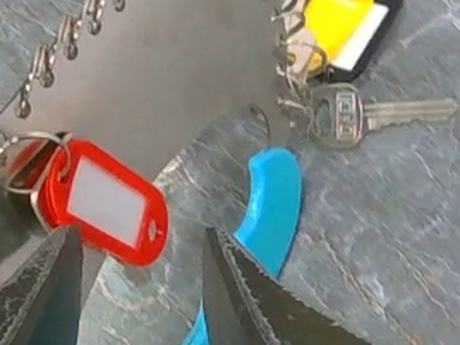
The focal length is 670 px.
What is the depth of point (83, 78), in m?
0.156
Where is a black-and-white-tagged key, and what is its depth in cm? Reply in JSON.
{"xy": [344, 119], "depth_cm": 24.3}
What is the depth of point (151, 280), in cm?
24.0
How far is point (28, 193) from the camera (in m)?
0.145
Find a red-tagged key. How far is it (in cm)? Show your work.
Pixel: (88, 191)
Edges: (88, 242), (125, 167)
Apparent size = sqrt((125 - 88)^2 + (242 - 167)^2) = 84 px
Physical size ≈ 2.0 cm
Distance = focal length * physical size / apparent size = 670 * 2.0 / 84 = 16.0 cm
